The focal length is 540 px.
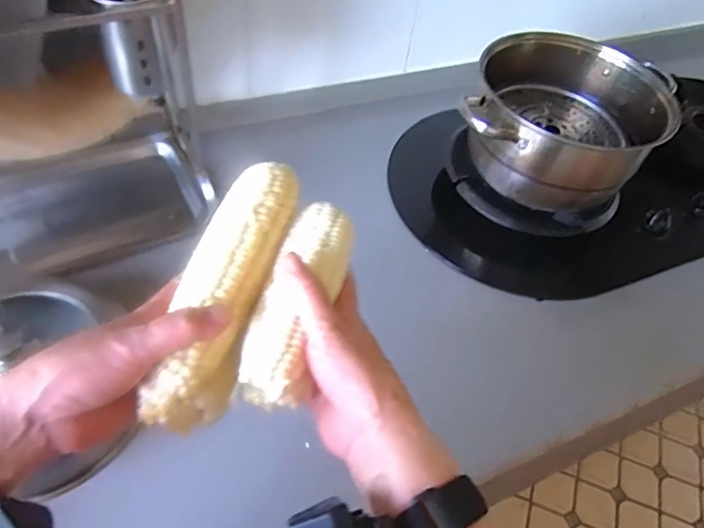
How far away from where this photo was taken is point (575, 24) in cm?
112.4

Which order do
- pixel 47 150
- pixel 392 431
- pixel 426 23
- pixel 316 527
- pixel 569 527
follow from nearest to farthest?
pixel 316 527
pixel 392 431
pixel 47 150
pixel 426 23
pixel 569 527

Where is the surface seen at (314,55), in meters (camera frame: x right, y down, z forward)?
(-0.065, -0.358, 0.928)

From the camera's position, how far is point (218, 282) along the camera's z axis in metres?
0.321

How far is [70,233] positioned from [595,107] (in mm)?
897

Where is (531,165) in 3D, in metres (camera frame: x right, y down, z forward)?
(0.250, -0.138, 0.751)

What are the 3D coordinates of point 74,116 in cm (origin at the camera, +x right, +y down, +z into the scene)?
(-37.1, -19.8, 72.4)

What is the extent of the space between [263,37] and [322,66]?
124 mm

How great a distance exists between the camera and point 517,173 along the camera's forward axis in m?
0.757

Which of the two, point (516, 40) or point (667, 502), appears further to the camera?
point (667, 502)

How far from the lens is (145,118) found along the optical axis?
84.1 cm

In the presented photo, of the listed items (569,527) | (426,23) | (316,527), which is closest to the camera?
(316,527)

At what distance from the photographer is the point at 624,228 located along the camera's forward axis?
3.213 feet

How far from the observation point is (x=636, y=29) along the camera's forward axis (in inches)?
47.80

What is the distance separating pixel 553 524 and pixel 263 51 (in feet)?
4.109

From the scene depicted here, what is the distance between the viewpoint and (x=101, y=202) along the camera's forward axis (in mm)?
967

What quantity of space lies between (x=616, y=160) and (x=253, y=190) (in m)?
0.582

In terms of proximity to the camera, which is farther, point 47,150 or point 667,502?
point 667,502

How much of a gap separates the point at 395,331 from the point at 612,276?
0.411 m

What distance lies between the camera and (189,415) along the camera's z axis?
13.20 inches

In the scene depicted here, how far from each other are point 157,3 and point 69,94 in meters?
0.203

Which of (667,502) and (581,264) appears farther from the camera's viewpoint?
(667,502)

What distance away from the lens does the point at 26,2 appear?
55.8cm
